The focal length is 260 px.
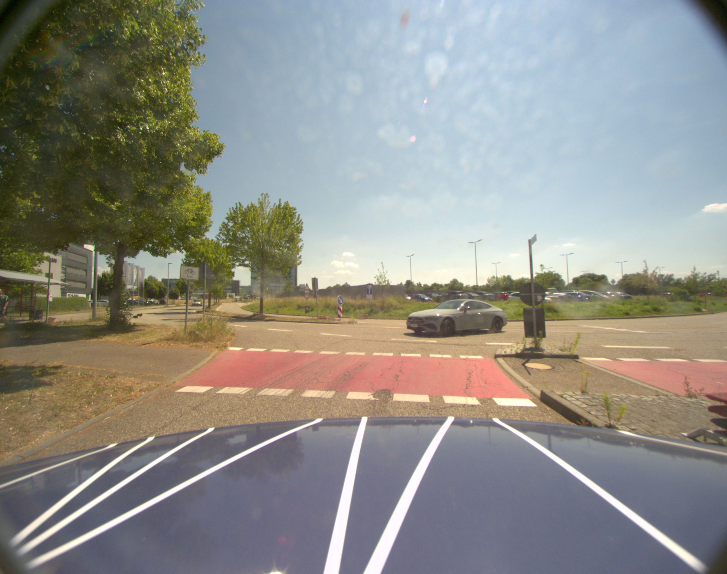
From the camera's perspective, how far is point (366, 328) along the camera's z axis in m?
13.3

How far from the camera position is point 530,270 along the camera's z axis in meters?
6.29

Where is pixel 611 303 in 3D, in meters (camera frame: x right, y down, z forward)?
(23.61, 1.31, 24.44)

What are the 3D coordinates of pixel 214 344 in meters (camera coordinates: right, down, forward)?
(-4.75, 1.73, 8.07)

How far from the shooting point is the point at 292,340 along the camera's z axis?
363 inches

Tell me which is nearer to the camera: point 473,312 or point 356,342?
point 356,342

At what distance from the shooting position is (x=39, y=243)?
9.02 metres

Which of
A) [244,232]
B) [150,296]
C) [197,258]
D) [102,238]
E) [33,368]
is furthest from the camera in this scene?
[150,296]

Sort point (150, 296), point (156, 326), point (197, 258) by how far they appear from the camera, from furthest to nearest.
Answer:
point (150, 296) > point (197, 258) > point (156, 326)

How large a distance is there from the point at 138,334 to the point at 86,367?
478 centimetres

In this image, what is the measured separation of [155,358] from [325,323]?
9.47m

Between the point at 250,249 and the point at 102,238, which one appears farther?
the point at 250,249

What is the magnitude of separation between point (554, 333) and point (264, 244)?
1843 centimetres

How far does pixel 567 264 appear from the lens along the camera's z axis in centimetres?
5654

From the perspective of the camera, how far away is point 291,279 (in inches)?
1395

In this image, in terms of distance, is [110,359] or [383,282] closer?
[110,359]

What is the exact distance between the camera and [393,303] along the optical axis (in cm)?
2401

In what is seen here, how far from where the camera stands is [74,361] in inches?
248

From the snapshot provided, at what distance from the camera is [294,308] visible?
3194 centimetres

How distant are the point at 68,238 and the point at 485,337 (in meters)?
17.1

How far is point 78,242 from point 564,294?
118ft

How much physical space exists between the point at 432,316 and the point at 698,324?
15.9 metres

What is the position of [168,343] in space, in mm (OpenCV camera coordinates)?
(-6108, 1662, 7940)
